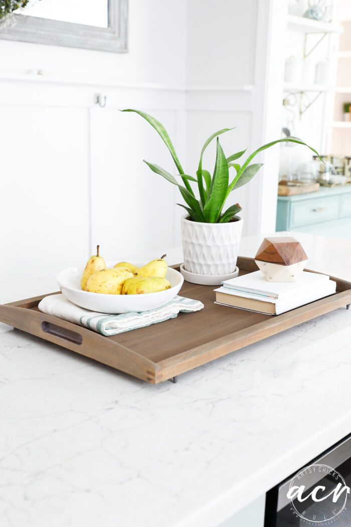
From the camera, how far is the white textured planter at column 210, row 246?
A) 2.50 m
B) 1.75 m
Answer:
B)
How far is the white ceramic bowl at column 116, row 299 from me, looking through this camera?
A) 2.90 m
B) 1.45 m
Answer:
B)
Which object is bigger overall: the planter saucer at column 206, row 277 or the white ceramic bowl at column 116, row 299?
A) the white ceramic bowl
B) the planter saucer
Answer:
A)
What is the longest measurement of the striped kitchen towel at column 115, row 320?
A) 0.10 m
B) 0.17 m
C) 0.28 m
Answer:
C)
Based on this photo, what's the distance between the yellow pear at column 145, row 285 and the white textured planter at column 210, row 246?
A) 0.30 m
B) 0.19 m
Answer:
A)
